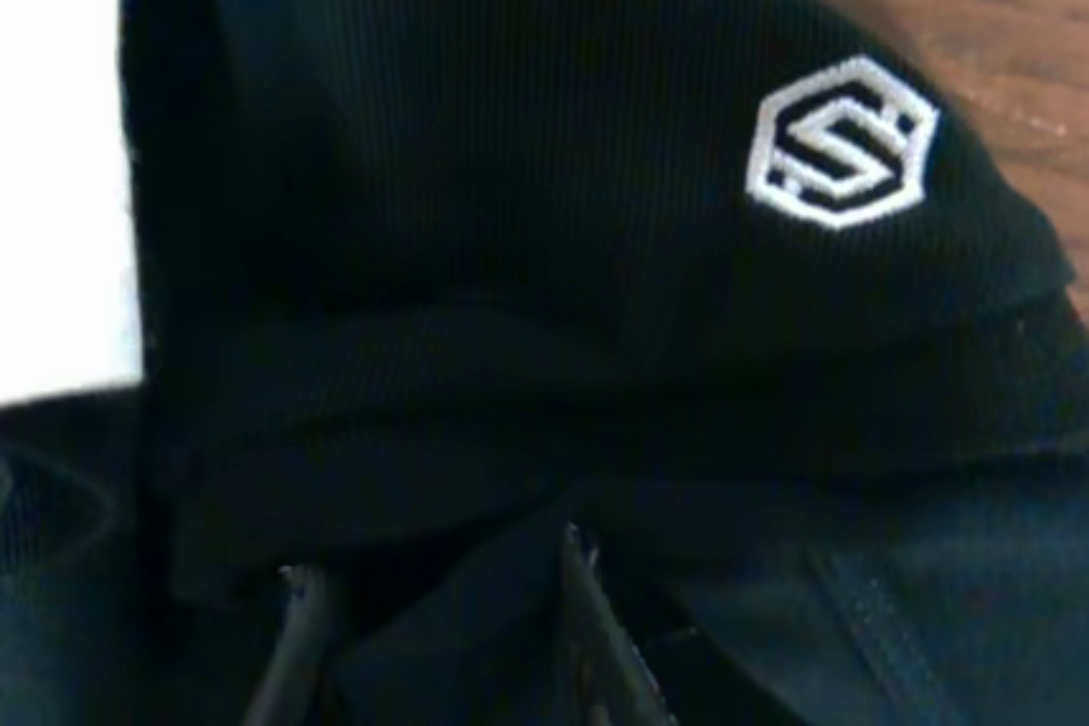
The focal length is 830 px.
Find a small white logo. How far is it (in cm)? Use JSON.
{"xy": [844, 125], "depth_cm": 8.4}
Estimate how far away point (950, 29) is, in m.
0.097
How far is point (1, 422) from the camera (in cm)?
7.0
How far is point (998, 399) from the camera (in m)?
0.088
